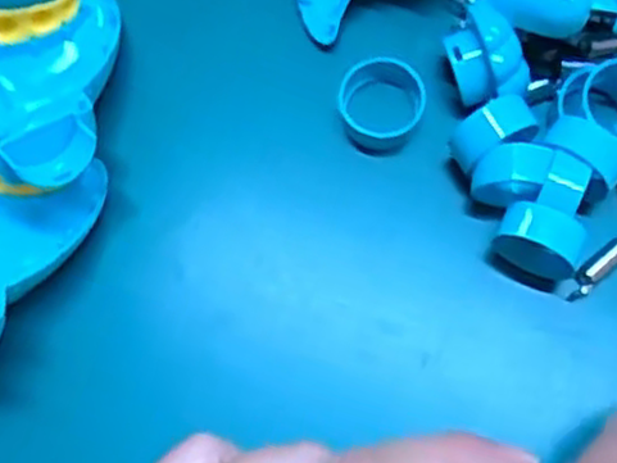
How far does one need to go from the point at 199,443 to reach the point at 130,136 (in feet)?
0.321

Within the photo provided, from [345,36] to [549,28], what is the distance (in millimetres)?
65

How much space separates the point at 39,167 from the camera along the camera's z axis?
249mm

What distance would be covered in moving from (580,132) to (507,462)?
100mm

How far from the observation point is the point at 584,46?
27.6 centimetres

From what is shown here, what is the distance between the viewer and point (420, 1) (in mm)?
293

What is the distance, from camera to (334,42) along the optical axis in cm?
28.8

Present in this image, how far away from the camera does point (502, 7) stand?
264 mm

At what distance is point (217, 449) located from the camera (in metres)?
0.240

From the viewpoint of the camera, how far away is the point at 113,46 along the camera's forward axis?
0.904 ft

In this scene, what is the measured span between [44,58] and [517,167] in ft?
0.479

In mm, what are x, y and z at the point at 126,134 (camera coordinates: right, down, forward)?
(-55, -29, 284)

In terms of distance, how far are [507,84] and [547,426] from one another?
98 millimetres

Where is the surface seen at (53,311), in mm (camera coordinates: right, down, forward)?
(-73, 23, 267)

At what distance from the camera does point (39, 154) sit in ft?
0.821

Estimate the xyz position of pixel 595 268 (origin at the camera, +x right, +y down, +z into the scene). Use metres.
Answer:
(0.083, 0.011, 0.261)

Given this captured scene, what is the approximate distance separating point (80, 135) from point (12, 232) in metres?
0.041

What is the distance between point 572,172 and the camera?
0.823 feet
